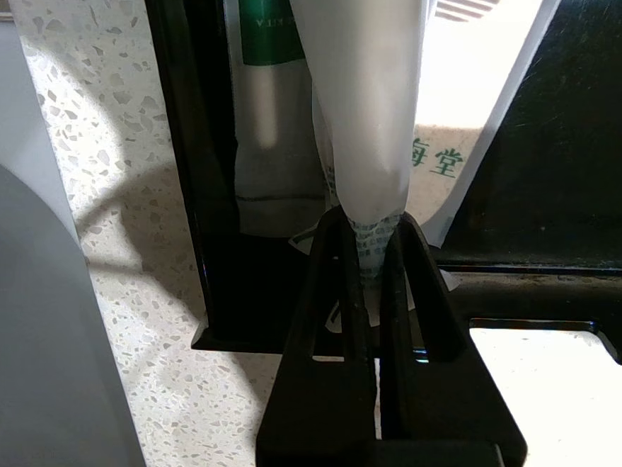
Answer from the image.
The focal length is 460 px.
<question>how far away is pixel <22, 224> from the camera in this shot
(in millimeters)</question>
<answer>881 mm</answer>
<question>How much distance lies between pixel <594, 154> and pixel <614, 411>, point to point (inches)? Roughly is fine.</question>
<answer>6 in</answer>
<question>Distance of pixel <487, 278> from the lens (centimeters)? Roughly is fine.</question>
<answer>16 cm</answer>
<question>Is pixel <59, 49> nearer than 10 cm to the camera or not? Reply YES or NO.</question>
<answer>NO</answer>
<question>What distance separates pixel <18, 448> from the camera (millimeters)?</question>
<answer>1201 mm</answer>
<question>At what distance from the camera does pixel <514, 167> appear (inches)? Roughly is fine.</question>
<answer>6 in</answer>
